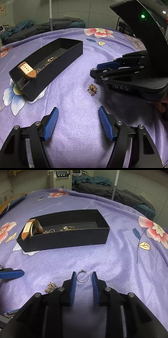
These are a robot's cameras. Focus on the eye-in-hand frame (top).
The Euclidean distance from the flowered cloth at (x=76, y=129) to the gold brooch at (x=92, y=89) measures 75 millimeters.
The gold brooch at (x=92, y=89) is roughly 19 millimeters across.
